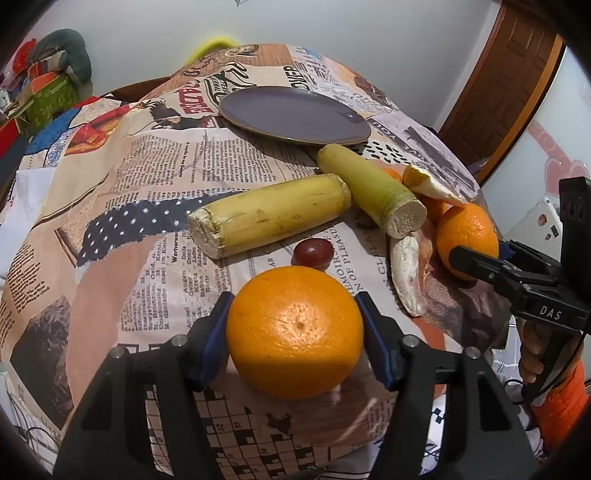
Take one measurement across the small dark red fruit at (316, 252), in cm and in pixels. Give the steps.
Physical size ≈ 2.5 cm
Endpoints: (294, 248), (333, 256)
Size in the image = √((333 − 294)² + (256 − 248)²) = 40 px
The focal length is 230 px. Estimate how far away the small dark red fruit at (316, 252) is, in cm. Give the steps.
Distance = focal length × physical size / size in the image = 230 × 2.5 / 40 = 14.4 cm
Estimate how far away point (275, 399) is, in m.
0.096
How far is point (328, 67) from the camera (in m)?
0.521
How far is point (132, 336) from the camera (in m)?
0.095
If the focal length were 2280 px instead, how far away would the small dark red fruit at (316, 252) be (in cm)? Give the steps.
Distance = focal length × physical size / size in the image = 2280 × 2.5 / 40 = 142.5 cm
